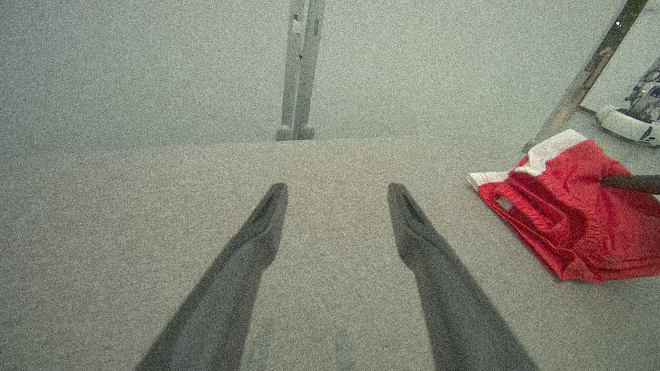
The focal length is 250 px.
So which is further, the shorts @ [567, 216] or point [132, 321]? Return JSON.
{"estimate": "shorts @ [567, 216]"}

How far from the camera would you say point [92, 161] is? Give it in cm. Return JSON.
{"estimate_cm": 25.8}

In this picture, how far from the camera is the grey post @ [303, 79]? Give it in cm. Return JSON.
{"estimate_cm": 63.4}

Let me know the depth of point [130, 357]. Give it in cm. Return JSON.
{"estimate_cm": 12.7}

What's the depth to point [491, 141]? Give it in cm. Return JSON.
{"estimate_cm": 54.4}

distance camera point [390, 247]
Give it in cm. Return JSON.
{"estimate_cm": 22.1}

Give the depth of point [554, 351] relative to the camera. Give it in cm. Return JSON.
{"estimate_cm": 17.6}

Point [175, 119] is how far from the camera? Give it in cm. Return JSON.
{"estimate_cm": 55.4}

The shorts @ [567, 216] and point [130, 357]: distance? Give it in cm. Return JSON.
{"estimate_cm": 37.2}

